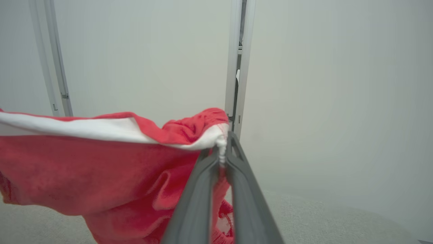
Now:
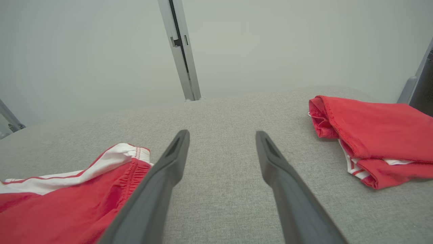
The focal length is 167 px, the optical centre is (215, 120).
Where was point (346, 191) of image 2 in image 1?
out of view
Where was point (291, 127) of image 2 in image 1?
out of view
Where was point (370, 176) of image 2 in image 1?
out of view
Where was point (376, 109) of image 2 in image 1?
out of view
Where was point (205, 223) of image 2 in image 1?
out of view
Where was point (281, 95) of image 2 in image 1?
[323, 215]
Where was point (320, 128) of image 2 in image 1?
out of view
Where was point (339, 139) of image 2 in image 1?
out of view
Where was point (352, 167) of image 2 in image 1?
out of view
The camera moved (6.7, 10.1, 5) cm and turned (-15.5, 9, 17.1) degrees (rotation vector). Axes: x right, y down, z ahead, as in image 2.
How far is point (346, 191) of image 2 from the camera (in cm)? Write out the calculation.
In image 1: out of view, so can't triangulate
Depth by eye ≈ 19.0 cm
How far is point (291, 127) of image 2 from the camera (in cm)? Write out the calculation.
In image 1: out of view, so can't triangulate
Depth by eye ≈ 29.4 cm
